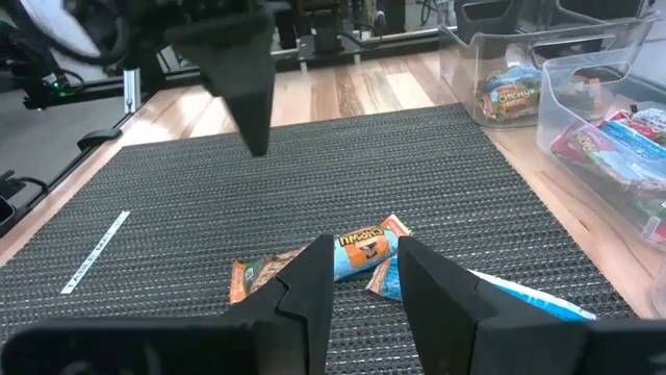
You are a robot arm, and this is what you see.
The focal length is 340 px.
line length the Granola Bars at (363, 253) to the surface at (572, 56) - 29 centimeters.
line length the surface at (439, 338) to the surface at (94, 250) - 34 centimeters.
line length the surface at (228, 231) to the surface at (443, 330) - 27 centimeters.
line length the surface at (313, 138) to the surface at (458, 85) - 22 centimeters.
